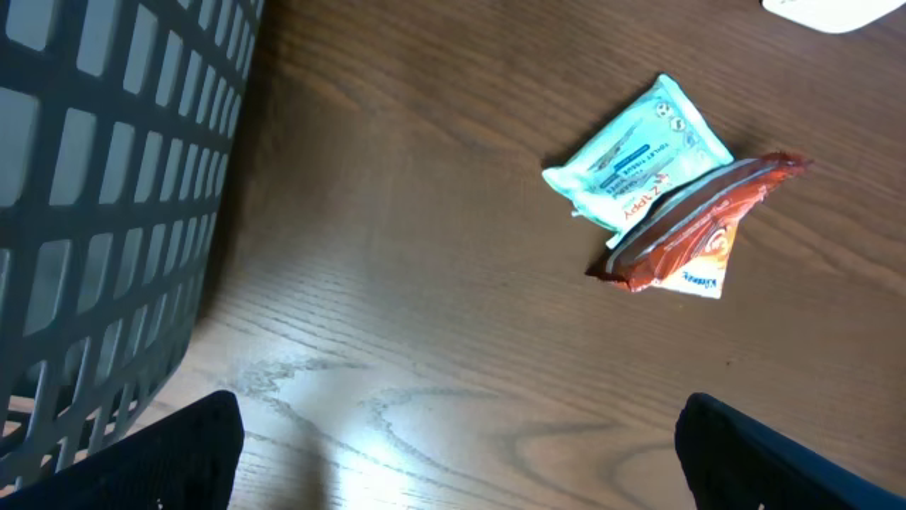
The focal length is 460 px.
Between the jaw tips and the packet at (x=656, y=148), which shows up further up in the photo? the packet at (x=656, y=148)
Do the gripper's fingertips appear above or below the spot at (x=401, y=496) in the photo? above
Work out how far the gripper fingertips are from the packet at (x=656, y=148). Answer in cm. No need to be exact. 31
